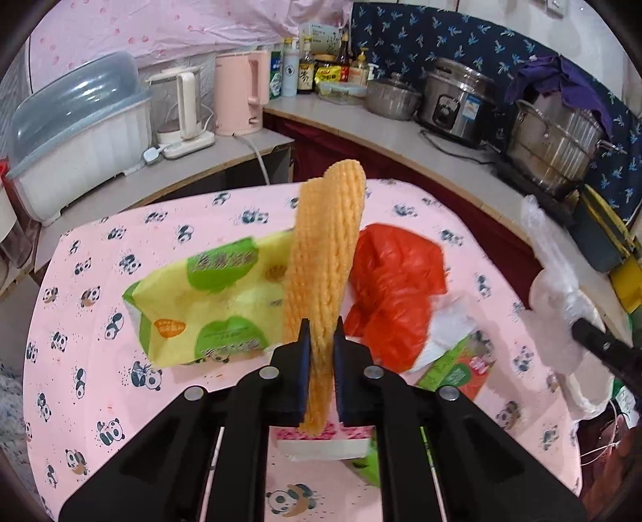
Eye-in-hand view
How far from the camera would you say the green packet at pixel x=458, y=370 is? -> 18.2 cm
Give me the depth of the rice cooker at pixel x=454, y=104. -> 53.7 cm
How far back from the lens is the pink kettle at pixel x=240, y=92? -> 50.9 cm
